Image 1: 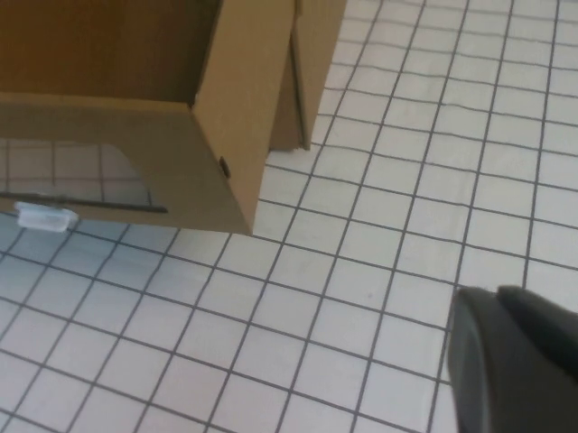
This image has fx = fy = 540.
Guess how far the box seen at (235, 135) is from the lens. About 0.28 metres.
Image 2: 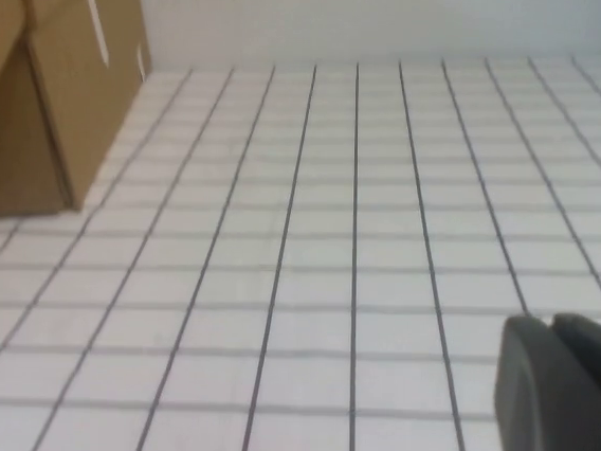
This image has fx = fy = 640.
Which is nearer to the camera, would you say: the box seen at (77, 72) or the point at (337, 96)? The box seen at (77, 72).
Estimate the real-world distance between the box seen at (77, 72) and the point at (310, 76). About 0.28 metres.
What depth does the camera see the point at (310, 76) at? About 0.69 metres.
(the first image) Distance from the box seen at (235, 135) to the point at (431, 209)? About 0.24 metres.
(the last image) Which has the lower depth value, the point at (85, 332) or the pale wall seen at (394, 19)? The point at (85, 332).
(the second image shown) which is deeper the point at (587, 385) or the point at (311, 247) The point at (311, 247).
